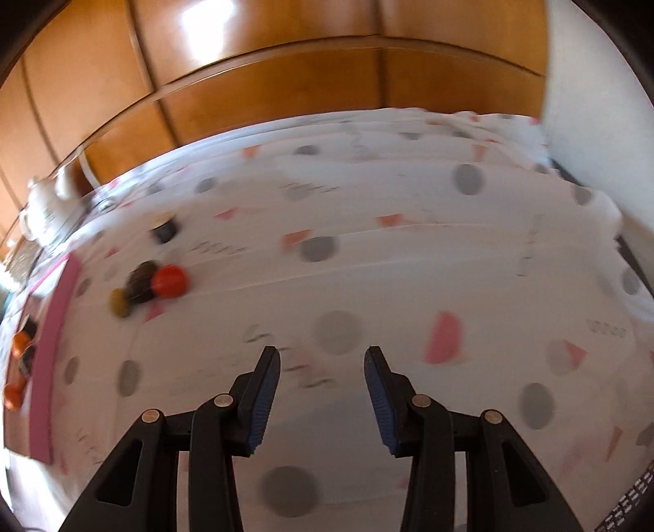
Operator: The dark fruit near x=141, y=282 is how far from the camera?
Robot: It's about 0.180 m away.
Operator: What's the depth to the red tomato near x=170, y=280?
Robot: Roughly 0.178 m from the viewpoint.
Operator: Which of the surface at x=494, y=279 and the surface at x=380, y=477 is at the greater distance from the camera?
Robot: The more distant is the surface at x=494, y=279.
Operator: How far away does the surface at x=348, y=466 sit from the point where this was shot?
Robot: It's roughly 0.104 m from the lens.
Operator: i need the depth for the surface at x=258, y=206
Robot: Approximately 0.251 m.
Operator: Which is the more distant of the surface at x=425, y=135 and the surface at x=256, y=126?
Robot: Probably the surface at x=256, y=126.
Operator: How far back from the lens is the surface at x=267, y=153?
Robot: Its depth is about 0.284 m.
